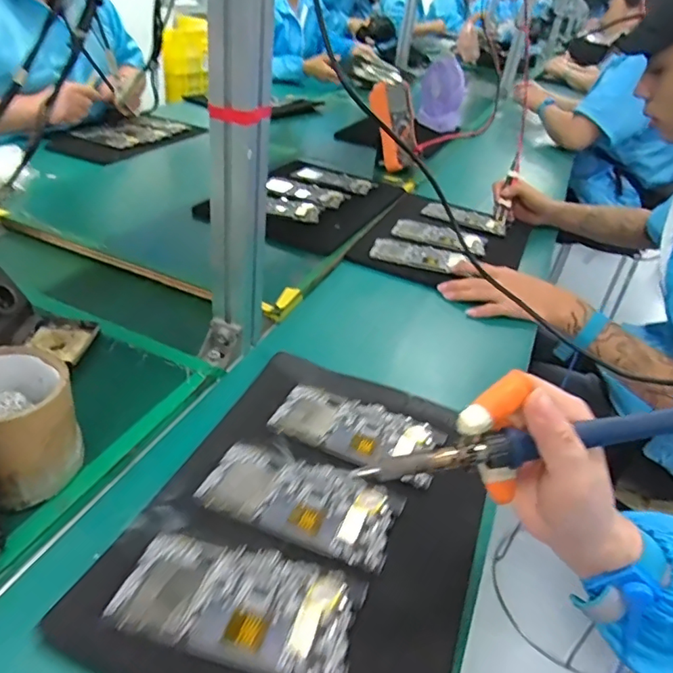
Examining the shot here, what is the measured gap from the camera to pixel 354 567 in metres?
0.386

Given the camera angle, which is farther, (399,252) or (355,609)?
(399,252)

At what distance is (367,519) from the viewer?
418mm

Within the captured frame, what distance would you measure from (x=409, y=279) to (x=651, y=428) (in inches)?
20.33

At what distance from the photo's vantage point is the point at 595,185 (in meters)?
1.712

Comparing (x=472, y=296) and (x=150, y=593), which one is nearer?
(x=150, y=593)

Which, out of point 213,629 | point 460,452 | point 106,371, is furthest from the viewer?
point 106,371

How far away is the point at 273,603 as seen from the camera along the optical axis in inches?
13.88

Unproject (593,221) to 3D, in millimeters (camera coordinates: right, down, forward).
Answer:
(502, -226, 1043)

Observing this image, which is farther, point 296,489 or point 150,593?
point 296,489

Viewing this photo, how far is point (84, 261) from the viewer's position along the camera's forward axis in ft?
2.412

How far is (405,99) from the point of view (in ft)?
3.777

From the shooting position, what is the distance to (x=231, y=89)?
0.450 m

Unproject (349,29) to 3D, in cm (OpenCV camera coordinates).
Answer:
(5.7, -139.9, 243.0)

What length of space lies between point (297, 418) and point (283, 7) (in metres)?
2.003

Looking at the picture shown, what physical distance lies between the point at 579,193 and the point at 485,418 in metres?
1.709

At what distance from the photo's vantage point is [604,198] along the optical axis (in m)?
1.726

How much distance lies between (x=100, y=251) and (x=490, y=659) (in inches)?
44.51

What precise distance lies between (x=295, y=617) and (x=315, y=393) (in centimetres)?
23.1

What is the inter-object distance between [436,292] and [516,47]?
1.918 metres

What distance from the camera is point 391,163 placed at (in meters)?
1.172

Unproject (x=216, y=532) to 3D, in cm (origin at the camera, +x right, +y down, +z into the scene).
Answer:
(-8.9, 14.7, 39.9)

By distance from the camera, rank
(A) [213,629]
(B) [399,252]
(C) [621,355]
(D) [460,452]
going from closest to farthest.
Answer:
(D) [460,452] < (A) [213,629] < (C) [621,355] < (B) [399,252]
